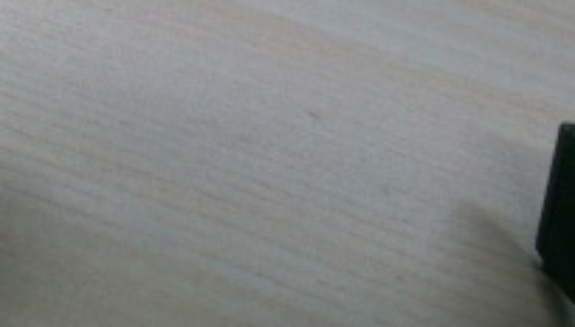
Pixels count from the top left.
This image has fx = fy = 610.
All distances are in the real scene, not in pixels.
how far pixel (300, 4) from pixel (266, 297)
57 mm
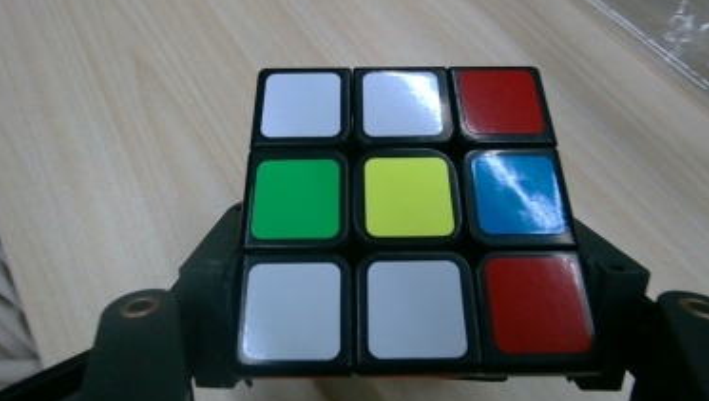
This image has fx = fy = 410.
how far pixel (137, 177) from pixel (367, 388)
108 mm
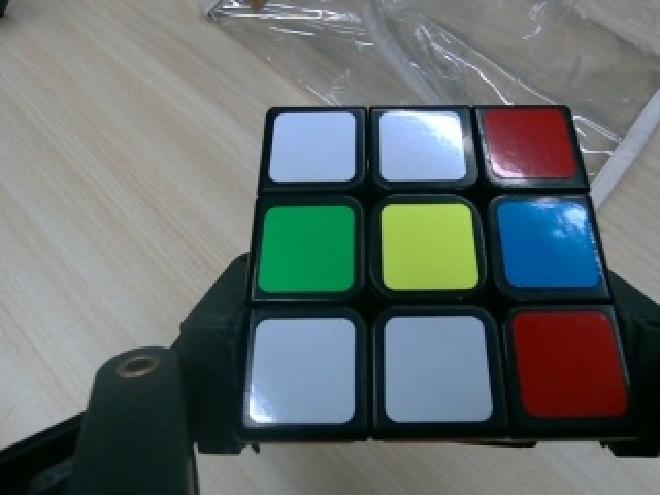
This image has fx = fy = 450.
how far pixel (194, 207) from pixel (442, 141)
157 mm
